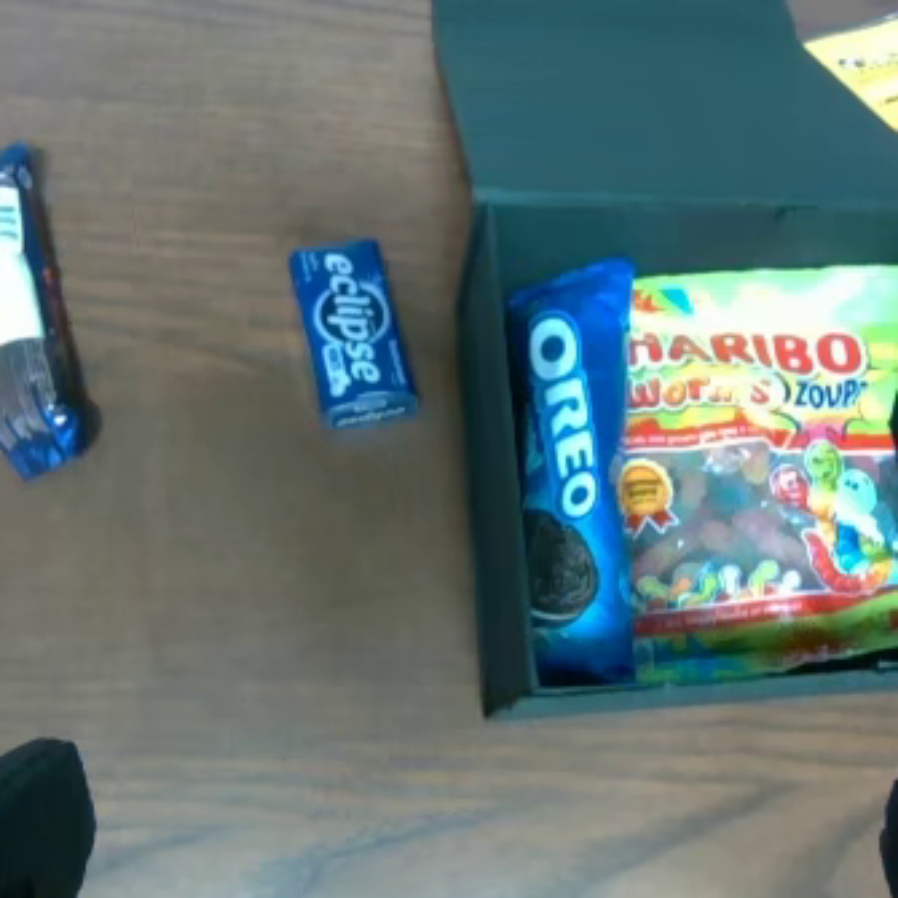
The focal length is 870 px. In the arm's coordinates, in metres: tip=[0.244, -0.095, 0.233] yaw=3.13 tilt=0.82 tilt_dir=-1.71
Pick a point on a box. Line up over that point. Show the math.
Box: at (674, 148)
Where the gripper would land: (381, 804)
Error right in the image ≈ 0.104 m
Error up in the image ≈ 0.255 m
Image right, in the arm's axes = (cos(yaw), sin(yaw)) = (cos(3.13), sin(3.13)) = (-1.000, 0.012)
Image up, in the arm's axes = (-sin(yaw), cos(yaw)) = (-0.012, -1.000)
Move = error right × image right + error up × image up = 0.104 × (-1.000, 0.012) + 0.255 × (-0.012, -1.000) = (-0.107, -0.254) m
New position = tip + move = (0.244, -0.095) + (-0.107, -0.254) = (0.137, -0.349) m
Distance to move = √((-0.107)² + (-0.254)²) = 0.276 m
Lined up to begin with (within 0.02 m)? 0.276 ≥ 0.02, so no
